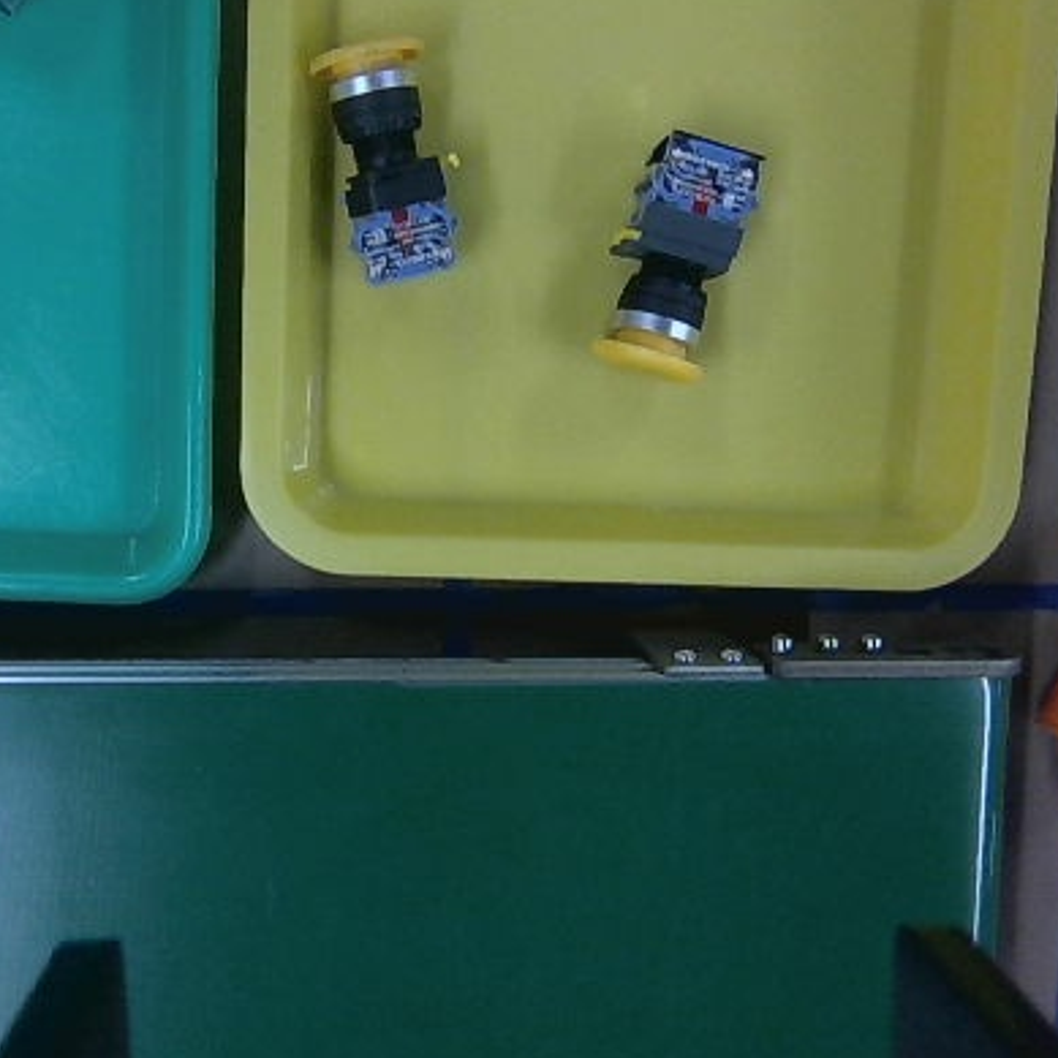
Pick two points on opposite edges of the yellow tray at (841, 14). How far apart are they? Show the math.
Actual size: about 26.1 cm
Opposite edges: (249, 207), (1043, 221)
Apparent size = sqrt((1043 - 249)^2 + (221 - 207)^2) = 794 px
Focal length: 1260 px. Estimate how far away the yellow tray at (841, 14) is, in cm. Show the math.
Depth = focal length * actual size / apparent size = 1260 * 26.1 / 794 = 41.4 cm
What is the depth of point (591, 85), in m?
0.436
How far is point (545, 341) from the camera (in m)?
0.447
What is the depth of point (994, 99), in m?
0.422
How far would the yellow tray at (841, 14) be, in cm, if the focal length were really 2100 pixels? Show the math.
Depth = focal length * actual size / apparent size = 2100 * 26.1 / 794 = 69.0 cm
